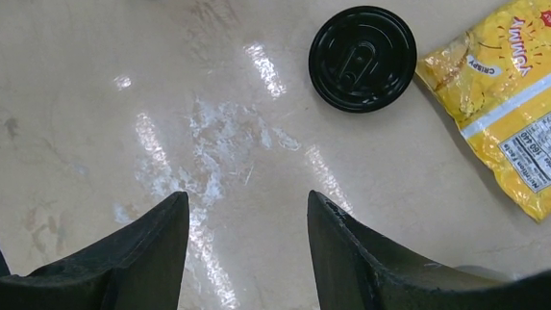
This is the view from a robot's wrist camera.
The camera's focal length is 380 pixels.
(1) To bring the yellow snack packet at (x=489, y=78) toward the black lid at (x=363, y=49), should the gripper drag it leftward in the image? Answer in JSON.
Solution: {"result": "yes"}
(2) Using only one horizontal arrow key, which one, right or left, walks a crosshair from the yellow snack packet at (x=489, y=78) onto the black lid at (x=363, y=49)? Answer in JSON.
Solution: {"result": "left"}
